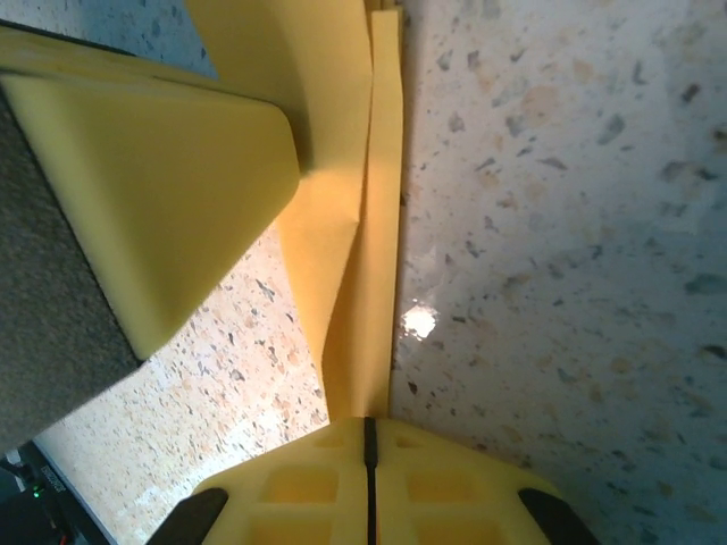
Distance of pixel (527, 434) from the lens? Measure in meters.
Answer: 0.071 meters
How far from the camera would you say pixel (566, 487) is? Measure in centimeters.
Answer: 6.9 centimeters
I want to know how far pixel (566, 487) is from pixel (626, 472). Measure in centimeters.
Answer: 1.0 centimeters
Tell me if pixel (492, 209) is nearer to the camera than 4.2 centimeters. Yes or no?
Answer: no
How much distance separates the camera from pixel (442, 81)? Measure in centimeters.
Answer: 6.2 centimeters
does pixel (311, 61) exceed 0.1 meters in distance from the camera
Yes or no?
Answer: no
